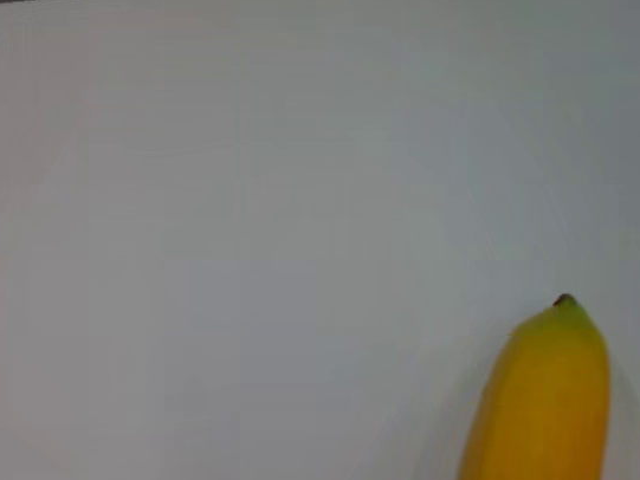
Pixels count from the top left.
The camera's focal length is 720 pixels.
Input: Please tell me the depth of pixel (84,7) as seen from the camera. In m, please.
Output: I'd estimate 0.472 m.
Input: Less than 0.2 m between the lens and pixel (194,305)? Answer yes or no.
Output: No.
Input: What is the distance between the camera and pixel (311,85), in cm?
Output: 40.4 cm from the camera.
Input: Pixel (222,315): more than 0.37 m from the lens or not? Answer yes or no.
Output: No.
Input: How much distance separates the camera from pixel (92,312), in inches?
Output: Maybe 11.2 in.
